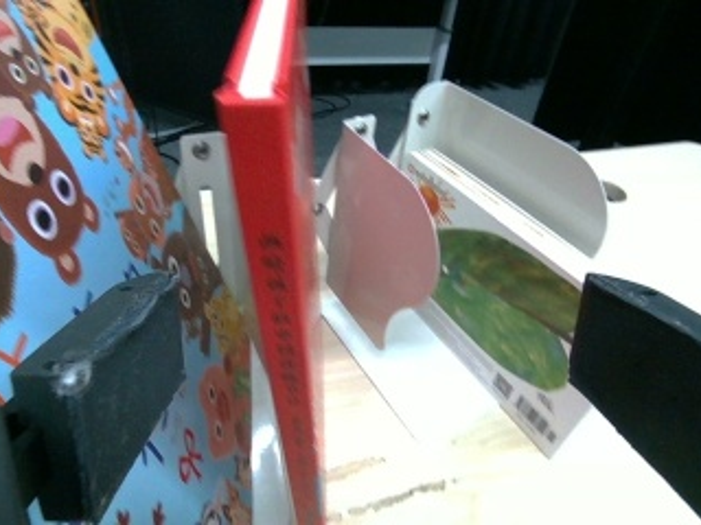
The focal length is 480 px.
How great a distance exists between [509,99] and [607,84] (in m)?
0.995

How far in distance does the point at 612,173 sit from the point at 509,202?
0.401 metres

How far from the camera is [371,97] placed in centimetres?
248.8

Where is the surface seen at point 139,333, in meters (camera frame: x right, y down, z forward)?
(-0.033, 0.011, 0.074)

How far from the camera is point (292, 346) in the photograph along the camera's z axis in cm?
11.8

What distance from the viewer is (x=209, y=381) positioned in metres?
0.236

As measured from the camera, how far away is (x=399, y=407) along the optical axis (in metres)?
0.316

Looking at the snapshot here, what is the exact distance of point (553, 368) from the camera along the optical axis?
274 mm

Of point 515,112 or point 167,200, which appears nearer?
point 167,200

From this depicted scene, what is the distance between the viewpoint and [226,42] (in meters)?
1.586

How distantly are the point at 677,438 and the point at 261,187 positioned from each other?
3.10 inches

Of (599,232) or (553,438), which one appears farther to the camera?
(553,438)

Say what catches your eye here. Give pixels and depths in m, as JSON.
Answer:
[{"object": "red book", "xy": [274, 263], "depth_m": 0.099}, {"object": "white rack", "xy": [515, 165], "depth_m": 0.271}]

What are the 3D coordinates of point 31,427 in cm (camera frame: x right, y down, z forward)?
(-4.1, 2.1, 5.9)

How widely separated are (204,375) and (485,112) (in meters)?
0.213

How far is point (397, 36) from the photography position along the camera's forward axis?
2115 millimetres

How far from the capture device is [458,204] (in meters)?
0.291

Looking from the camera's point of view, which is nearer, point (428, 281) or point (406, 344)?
point (428, 281)
